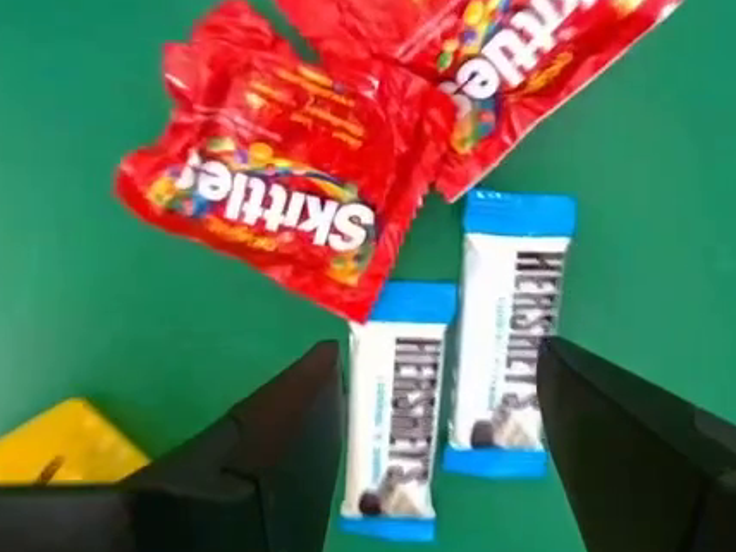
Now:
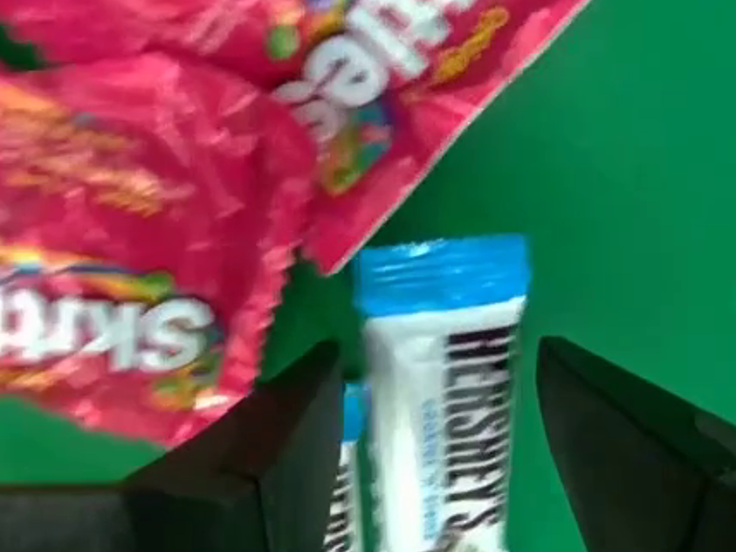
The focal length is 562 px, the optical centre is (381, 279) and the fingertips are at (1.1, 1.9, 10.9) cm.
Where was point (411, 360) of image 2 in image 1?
[492, 265]
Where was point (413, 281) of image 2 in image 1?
[499, 213]
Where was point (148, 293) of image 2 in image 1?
[342, 196]
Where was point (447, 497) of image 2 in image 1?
[505, 377]
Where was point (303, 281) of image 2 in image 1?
[431, 205]
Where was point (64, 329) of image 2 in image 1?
[292, 211]
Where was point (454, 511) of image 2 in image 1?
[510, 390]
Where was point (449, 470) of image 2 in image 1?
[508, 355]
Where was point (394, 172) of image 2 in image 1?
[495, 143]
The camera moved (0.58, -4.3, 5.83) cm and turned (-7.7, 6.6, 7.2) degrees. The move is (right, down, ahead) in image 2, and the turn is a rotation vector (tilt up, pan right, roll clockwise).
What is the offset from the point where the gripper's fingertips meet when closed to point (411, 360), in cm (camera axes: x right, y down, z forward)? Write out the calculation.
Same point in image 1: (492, 265)
Lens distortion: small
With the camera's turn undone = (492, 265) rotated by (7.7, -6.6, -7.2) degrees = (420, 180)
Parallax in y = 180 - 360 = -180 px
Pixels from centre = 180 - 279 = -99 px
Depth = (focal length × move down - pixels from centre × move ahead) / parallax = (562 × (-4.3) - (-99) × 5.83) / (-180) = (-2416.6 - (-577.17)) / (-180) = -1839.43 / (-180) = 10.2 cm
Right of the camera = (x - centre x) × depth / focal length = (411 - 381) × 10.2 / 562 = 0.5 cm
Down from the camera = (y - centre y) × depth / focal length = (360 - 279) × 10.2 / 562 = 1.5 cm
From the fingertips = (right, down, depth) - fingertips = (0.5, 1.5, 10.2) - (1.1, 1.9, 10.9) = (-0.6, -0.4, -0.7) cm
Would the fingertips close on that exact spot? yes
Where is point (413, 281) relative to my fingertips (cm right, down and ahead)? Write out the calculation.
Same point in image 1: (499, 213)
Lens distortion: small
With the camera's turn undone = (499, 213) rotated by (7.7, -6.6, -7.2) degrees = (421, 126)
Parallax in y = 126 - 281 = -155 px
Pixels from centre = 126 - 279 = -153 px
Depth = (focal length × move down - pixels from centre × move ahead) / parallax = (562 × (-4.3) - (-153) × 5.83) / (-155) = (-2416.6 - (-891.99)) / (-155) = -1524.61 / (-155) = 9.8 cm
Right of the camera = (x - centre x) × depth / focal length = (413 - 381) × 9.8 / 562 = 0.6 cm
Down from the camera = (y - centre y) × depth / focal length = (281 - 279) × 9.8 / 562 = 0.0 cm
From the fingertips = (right, down, depth) - fingertips = (0.6, 0.0, 9.8) - (1.1, 1.9, 10.9) = (-0.5, -1.9, -1.1) cm
Would the fingertips close on that exact spot? no
